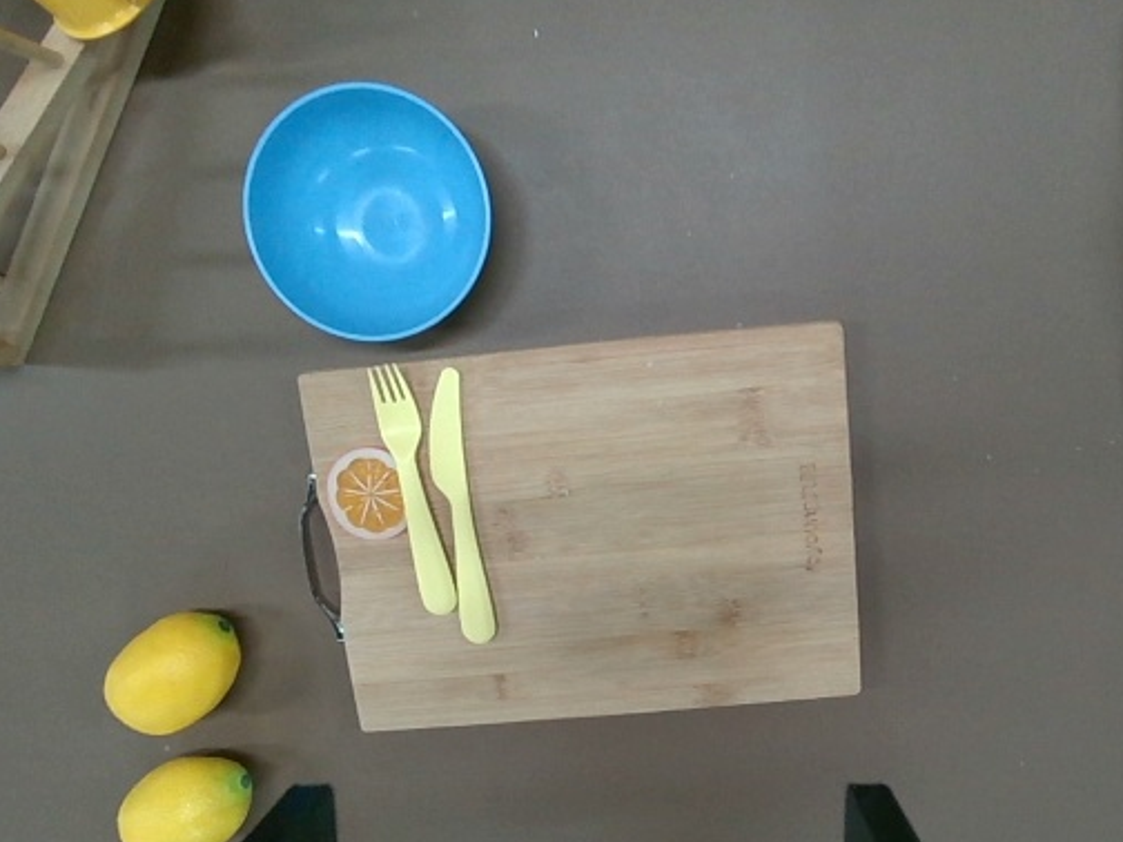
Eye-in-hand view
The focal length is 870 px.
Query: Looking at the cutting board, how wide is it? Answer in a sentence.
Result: It's about 323 mm across.
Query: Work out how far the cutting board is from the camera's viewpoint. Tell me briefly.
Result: Maybe 537 mm.
